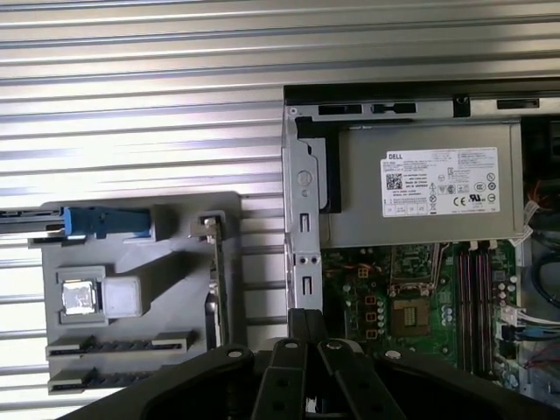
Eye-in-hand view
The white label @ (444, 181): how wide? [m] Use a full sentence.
Side to side, the width of the white label @ (444, 181) is about 0.042 m.
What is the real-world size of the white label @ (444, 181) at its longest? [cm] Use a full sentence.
The estimated length of the white label @ (444, 181) is 7.7 cm.
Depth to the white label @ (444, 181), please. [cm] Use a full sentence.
The depth of the white label @ (444, 181) is 22.3 cm.
